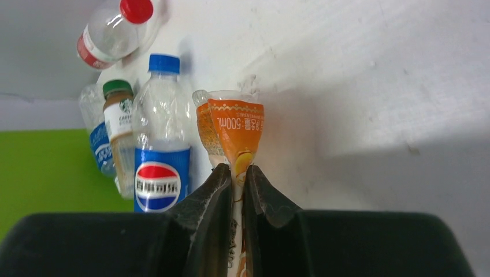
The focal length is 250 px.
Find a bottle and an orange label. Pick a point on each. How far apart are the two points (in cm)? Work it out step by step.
Bottle: pixel (162, 123), depth: about 24.7 cm
Orange label: pixel (237, 115), depth: about 12.1 cm
Difference in the image plane: about 7.6 cm
Depth difference = 24.7 - 12.1 = 12.6 cm
Straight-line distance = sqrt(difference in the image plane^2 + depth difference^2) = sqrt(7.6^2 + 12.6^2) = 14.7 cm
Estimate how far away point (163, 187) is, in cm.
25.1
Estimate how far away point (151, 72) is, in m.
0.248
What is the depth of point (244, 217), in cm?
11.9
